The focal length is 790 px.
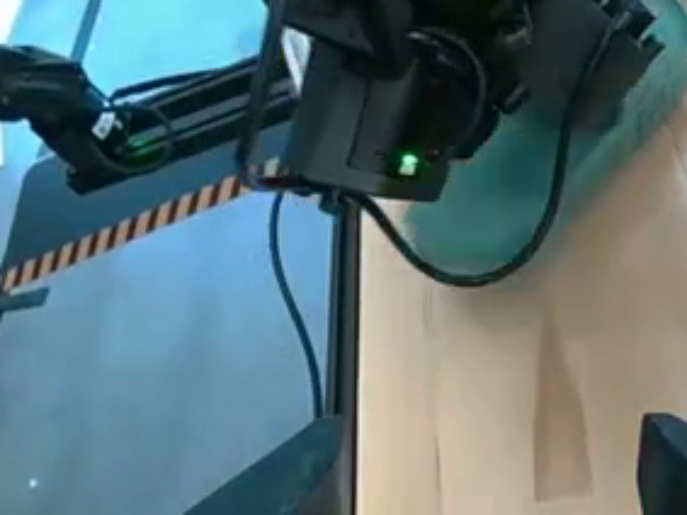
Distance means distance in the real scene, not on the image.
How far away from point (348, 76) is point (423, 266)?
0.181m

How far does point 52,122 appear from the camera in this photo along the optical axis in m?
0.687

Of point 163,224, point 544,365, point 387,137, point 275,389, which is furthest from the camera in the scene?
point 163,224

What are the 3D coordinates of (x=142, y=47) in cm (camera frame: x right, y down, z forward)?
(-64.2, -67.6, 270.4)

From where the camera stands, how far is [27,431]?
1797mm

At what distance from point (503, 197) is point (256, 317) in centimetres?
123.2

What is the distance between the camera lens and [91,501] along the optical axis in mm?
1595

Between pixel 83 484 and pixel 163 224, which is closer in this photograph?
pixel 83 484

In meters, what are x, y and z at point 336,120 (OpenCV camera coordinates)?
(-0.002, -0.056, 0.334)

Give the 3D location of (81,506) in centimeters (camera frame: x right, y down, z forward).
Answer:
(-51.6, 49.5, 160.1)

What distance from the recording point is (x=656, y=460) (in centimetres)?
9.6

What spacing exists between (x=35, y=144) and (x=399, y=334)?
2377 mm

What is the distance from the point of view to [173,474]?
5.041 ft

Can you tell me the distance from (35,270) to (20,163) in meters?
0.548

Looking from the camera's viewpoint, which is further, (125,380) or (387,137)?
(125,380)

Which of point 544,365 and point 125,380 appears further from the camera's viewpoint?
point 125,380

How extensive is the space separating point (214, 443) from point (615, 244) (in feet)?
3.995

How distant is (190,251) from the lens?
190.4cm

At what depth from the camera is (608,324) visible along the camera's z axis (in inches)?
16.42

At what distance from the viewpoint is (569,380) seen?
410mm

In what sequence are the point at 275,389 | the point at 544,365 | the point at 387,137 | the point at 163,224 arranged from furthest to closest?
the point at 163,224 > the point at 275,389 > the point at 544,365 > the point at 387,137

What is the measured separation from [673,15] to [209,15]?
2269 mm

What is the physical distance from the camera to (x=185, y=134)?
2.306 ft
